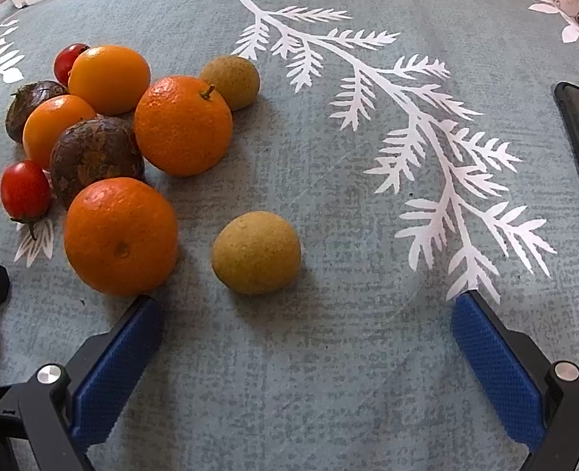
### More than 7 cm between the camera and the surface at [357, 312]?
yes

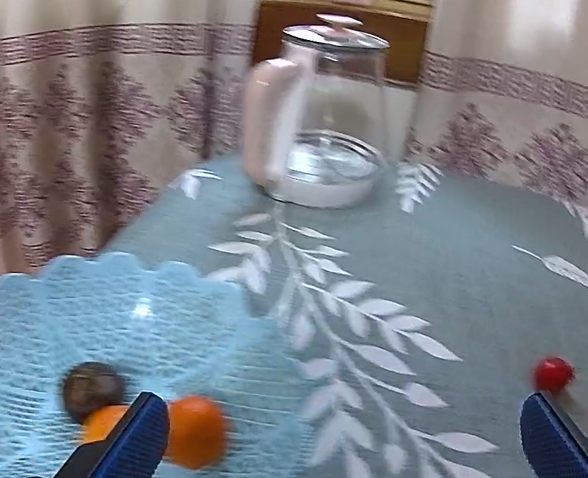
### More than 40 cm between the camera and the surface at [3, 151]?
yes

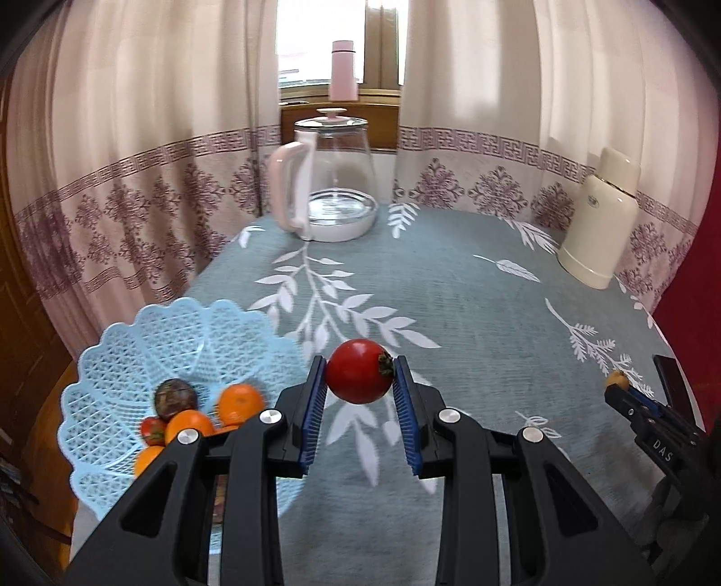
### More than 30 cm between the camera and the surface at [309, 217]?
yes

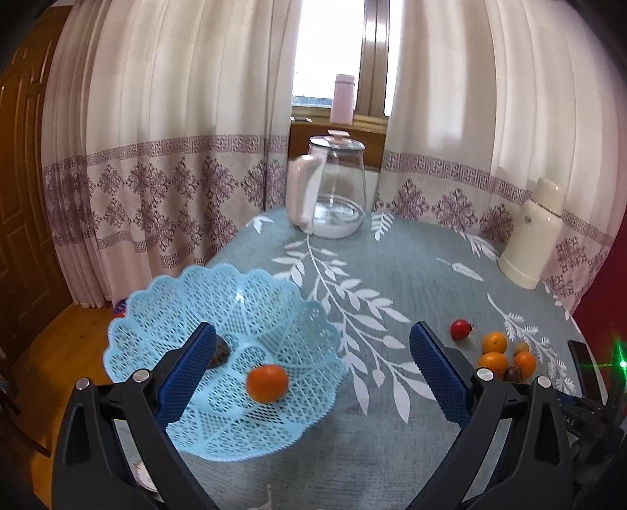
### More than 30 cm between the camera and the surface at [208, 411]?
no

